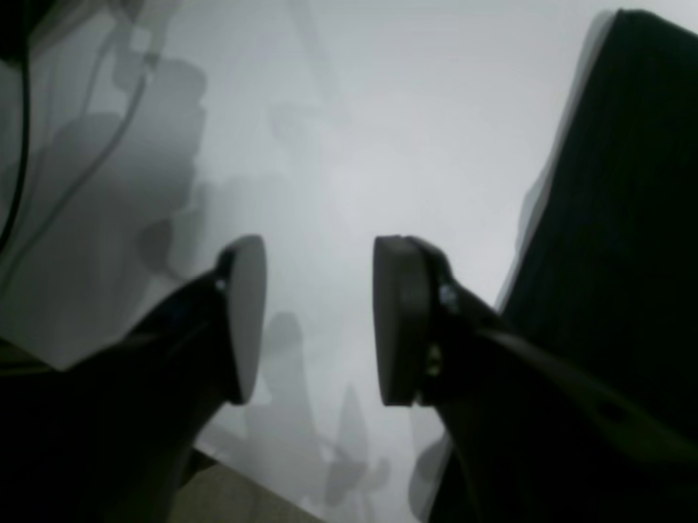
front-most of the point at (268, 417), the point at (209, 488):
point at (268, 417)
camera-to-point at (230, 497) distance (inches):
35.5
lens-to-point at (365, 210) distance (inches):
9.7
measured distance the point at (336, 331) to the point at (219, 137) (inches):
5.8
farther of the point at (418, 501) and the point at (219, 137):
point at (219, 137)
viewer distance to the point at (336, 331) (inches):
9.3
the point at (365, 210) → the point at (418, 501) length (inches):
6.6
